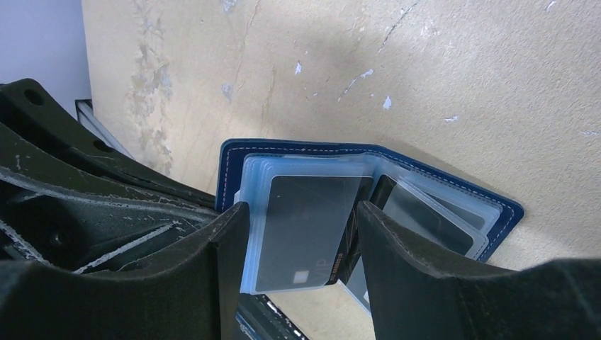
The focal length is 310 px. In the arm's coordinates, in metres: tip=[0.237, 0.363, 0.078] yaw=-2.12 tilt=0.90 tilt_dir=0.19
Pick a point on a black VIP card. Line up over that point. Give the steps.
Black VIP card: pixel (312, 200)
Going straight down, the gripper lands at: (316, 200)
Offset right in the image ≈ -0.002 m
Offset up in the image ≈ 0.000 m
Image right, in the arm's axes = (cos(yaw), sin(yaw)) = (cos(-2.12), sin(-2.12)) = (-0.522, -0.853)
Image up, in the arm's axes = (-sin(yaw), cos(yaw)) = (0.853, -0.522)
Move = offset right × image right + offset up × image up = -0.002 × (-0.522, -0.853) + 0.000 × (0.853, -0.522) = (0.001, 0.002) m
Goal = tip + move = (0.237, 0.363) + (0.001, 0.002) = (0.238, 0.365) m
Length of the move = √(0.001² + 0.002²) = 0.002 m
Lined up before moving (within 0.02 m)? 0.002 < 0.02, so yes
